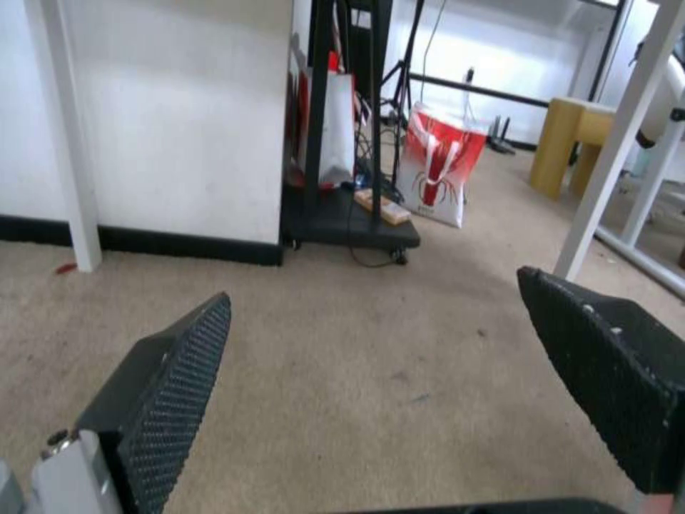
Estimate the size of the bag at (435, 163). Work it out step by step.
True size ≈ 25.3 cm
Opposite edges: (403, 154), (469, 173)
Size in pixels = √((469 - 403)² + (173 - 154)²) = 69 px
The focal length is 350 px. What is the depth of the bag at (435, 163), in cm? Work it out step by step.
Depth = focal length · true size / size in pixels = 350 · 25.3 / 69 = 128.3 cm
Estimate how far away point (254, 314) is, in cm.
76.7
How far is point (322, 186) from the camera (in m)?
1.158
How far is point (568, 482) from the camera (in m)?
0.567
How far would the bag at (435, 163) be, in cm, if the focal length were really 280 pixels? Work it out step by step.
Depth = focal length · true size / size in pixels = 280 · 25.3 / 69 = 102.7 cm
